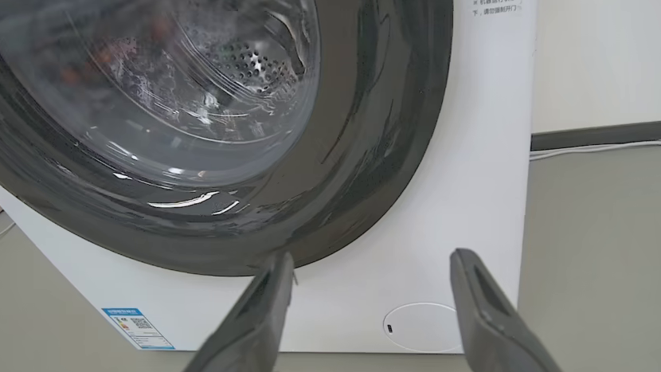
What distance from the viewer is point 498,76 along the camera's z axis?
28.9 centimetres

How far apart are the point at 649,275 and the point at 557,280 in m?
0.127

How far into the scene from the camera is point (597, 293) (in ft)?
1.716

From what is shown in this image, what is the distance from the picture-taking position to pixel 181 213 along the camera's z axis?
0.424 m

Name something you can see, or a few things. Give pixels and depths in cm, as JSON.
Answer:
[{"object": "blue sticker", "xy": [136, 328], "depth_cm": 56.2}, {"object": "white washing machine", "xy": [484, 171], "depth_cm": 33.8}]

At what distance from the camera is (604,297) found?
0.513 m

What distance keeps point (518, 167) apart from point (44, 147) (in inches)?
18.70

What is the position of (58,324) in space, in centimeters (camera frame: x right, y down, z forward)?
(-58.1, 29.7, 85.4)

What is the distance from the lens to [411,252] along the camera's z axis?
16.59 inches

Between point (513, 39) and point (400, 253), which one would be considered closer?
point (513, 39)

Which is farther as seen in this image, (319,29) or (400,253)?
(400,253)

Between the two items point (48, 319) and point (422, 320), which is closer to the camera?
point (422, 320)

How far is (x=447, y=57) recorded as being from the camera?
0.280 m

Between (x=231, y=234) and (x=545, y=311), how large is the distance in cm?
44.6

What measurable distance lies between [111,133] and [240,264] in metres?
0.197

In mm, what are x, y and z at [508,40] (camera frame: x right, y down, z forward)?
(125, -102, 275)

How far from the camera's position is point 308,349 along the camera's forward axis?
53.5cm

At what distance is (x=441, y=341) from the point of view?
1.630ft
